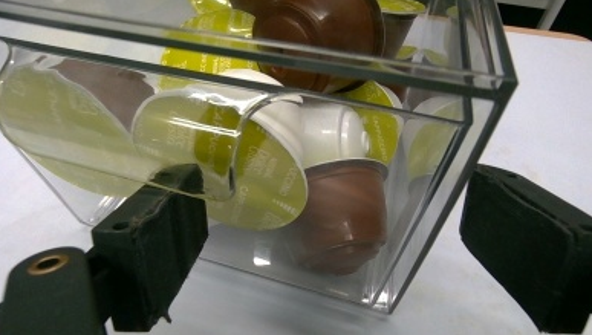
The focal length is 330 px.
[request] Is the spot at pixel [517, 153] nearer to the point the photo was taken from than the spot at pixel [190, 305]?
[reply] No
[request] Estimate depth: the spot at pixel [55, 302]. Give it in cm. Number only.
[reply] 5.1
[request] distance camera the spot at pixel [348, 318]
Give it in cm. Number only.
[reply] 13.7
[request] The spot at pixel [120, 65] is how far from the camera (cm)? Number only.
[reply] 7.3
